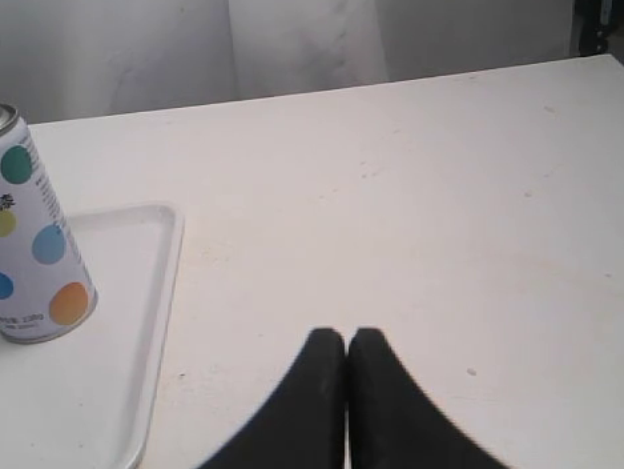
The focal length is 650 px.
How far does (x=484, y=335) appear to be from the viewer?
371mm

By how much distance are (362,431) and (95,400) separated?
317mm

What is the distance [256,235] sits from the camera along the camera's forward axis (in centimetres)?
48.1

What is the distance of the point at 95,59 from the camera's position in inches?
32.77

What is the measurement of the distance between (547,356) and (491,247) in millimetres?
102

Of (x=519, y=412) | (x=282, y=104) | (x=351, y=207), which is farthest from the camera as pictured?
(x=282, y=104)

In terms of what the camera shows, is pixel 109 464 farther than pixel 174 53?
No

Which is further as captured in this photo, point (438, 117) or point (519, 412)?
point (438, 117)

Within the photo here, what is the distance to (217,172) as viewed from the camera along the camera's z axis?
1.865 ft

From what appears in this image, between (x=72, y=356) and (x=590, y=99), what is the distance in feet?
1.605

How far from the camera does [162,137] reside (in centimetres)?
64.0

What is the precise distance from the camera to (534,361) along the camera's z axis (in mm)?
351

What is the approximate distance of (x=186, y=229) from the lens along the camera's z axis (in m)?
0.499

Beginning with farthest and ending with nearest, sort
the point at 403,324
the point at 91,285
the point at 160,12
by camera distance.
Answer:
the point at 160,12
the point at 91,285
the point at 403,324

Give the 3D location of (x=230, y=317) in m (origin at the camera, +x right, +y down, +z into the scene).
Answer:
(-0.050, 0.052, 0.411)

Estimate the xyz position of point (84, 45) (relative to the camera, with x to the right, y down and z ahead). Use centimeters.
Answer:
(-28.0, -23.2, 82.4)

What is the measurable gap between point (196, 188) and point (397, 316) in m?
0.232

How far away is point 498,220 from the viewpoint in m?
0.460

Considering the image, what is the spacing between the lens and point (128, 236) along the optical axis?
1.634 feet

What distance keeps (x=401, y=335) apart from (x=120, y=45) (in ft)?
1.977

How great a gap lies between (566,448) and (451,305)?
0.364ft

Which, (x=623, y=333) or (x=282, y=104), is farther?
(x=282, y=104)

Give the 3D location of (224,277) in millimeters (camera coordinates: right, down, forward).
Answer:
(-59, 29, 444)
